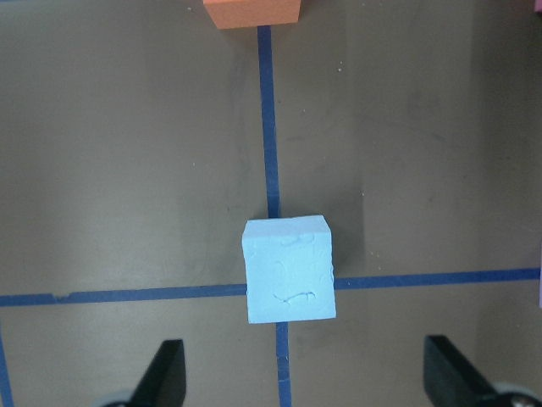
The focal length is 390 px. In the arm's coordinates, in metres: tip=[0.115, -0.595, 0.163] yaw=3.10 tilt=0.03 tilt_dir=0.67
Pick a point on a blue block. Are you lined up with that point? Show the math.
Blue block: pixel (288, 268)
Going straight down, the gripper lands at: (295, 274)
Gap right in the image ≈ -0.004 m
Gap up in the image ≈ 0.005 m
Image right, in the arm's axes = (cos(yaw), sin(yaw)) = (cos(3.10), sin(3.10)) = (-0.999, 0.042)
Image up, in the arm's axes = (-sin(yaw), cos(yaw)) = (-0.042, -0.999)
Move = gap right × image right + gap up × image up = -0.004 × (-0.999, 0.042) + 0.005 × (-0.042, -0.999) = (0.004, -0.005) m
Goal = tip + move = (0.115, -0.595) + (0.004, -0.005) = (0.119, -0.600) m
Distance to move = √(0.004² + (-0.005)²) = 0.006 m
Lined up (within 0.02 m)? 0.006 < 0.02, so yes
